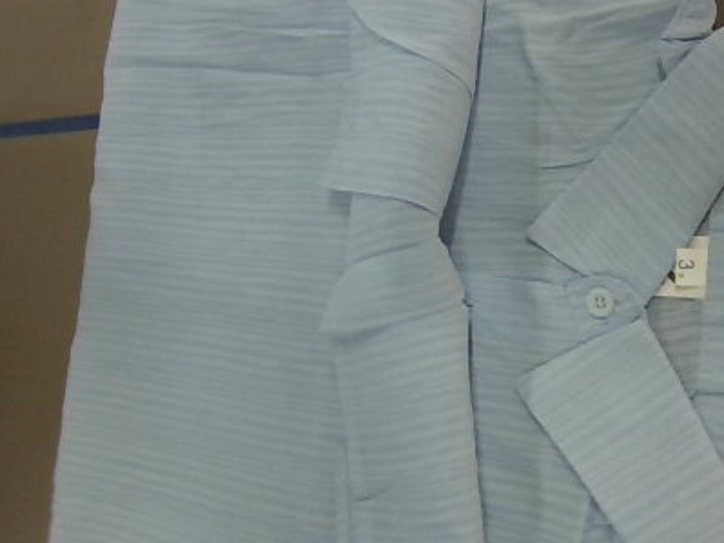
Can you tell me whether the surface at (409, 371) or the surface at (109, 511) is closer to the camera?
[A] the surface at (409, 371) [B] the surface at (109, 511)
A
